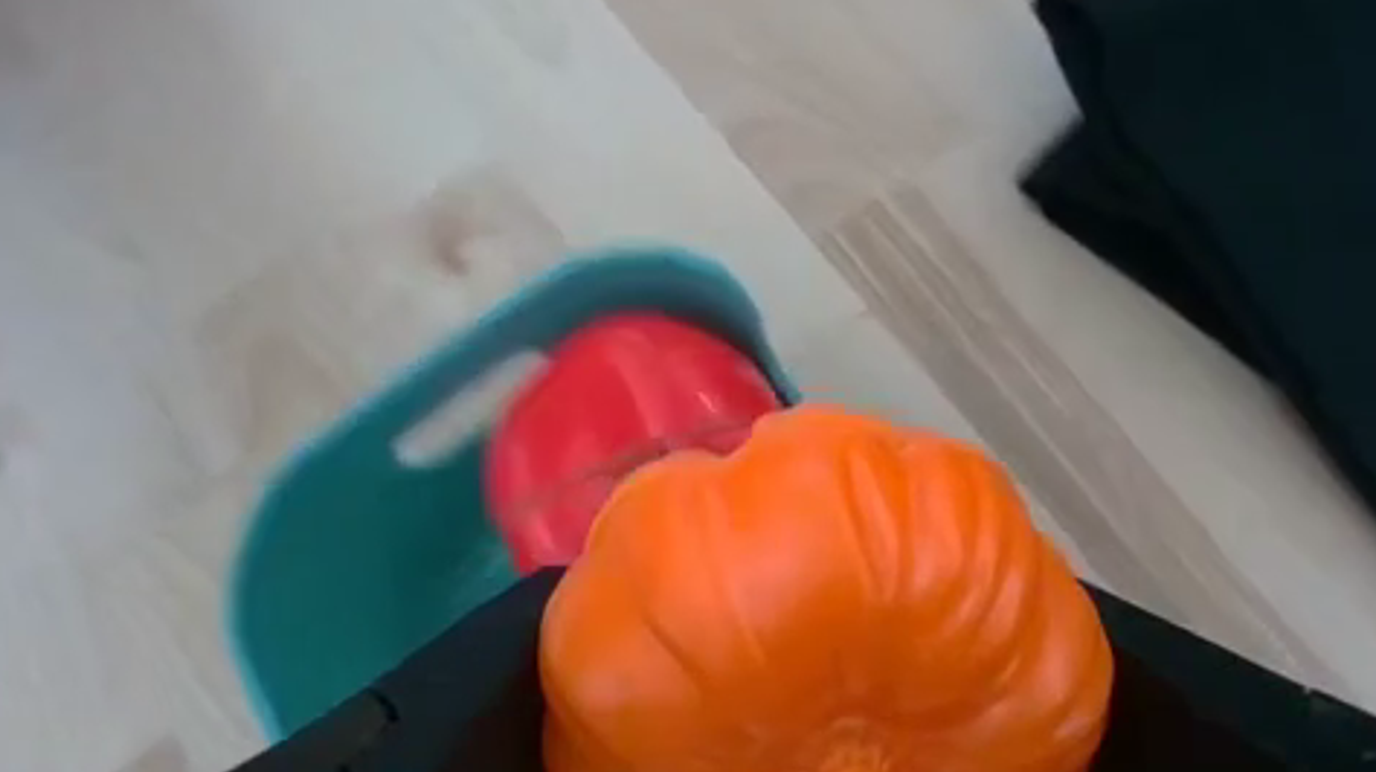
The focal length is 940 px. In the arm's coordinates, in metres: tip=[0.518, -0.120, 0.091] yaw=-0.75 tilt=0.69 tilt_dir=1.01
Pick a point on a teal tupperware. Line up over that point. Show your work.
Teal tupperware: pixel (370, 555)
Where the gripper would land: (823, 621)
Error right in the picture ≈ -0.087 m
Error up in the picture ≈ 0.021 m
Picture right, in the arm's axes = (cos(yaw), sin(yaw)) = (cos(-0.75), sin(-0.75)) = (0.732, -0.682)
Picture up, in the arm's axes = (-sin(yaw), cos(yaw)) = (0.682, 0.732)
Move = error right · picture right + error up · picture up = -0.087 · (0.732, -0.682) + 0.021 · (0.682, 0.732) = (-0.049, 0.075) m
New position = tip + move = (0.518, -0.120) + (-0.049, 0.075) = (0.469, -0.045) m
Distance to move = √((-0.049)² + 0.075²) = 0.090 m
Lined up before the move (within 0.02 m)? 0.090 ≥ 0.02, so no
